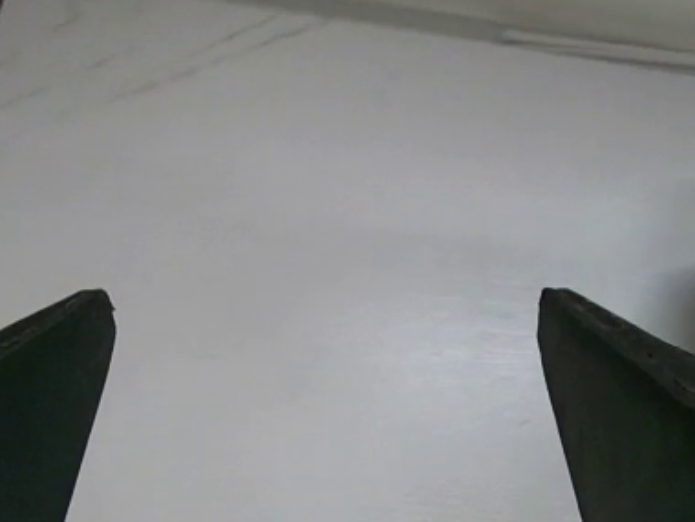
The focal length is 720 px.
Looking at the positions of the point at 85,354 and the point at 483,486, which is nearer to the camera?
the point at 85,354

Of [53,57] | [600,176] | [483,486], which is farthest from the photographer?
[600,176]

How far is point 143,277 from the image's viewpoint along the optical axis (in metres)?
0.487

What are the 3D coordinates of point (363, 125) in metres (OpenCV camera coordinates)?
(0.012, -0.104, 0.544)

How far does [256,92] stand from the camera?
538 mm

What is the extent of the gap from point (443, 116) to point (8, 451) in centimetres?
48.7

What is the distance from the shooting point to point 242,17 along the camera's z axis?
55.5 cm

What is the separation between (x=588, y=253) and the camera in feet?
1.780

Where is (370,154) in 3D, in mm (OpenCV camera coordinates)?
(17, -80, 538)

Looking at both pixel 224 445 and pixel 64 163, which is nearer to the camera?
pixel 224 445

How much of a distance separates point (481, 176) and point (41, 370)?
18.22 inches

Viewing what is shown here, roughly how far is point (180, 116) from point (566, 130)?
30.3 centimetres

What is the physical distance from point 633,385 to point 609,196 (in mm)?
493

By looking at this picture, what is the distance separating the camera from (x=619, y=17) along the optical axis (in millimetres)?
582

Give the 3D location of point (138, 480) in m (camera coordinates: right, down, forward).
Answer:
(-0.130, 0.136, 0.452)

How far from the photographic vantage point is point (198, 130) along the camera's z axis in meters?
0.522

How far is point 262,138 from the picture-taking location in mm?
528

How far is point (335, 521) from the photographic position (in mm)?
463

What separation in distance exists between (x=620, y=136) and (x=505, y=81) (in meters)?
0.104

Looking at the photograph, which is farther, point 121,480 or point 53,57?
point 53,57

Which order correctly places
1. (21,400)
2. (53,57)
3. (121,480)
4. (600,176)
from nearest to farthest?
(21,400), (121,480), (53,57), (600,176)

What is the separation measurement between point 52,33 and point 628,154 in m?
0.459

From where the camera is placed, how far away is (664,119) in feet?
1.928
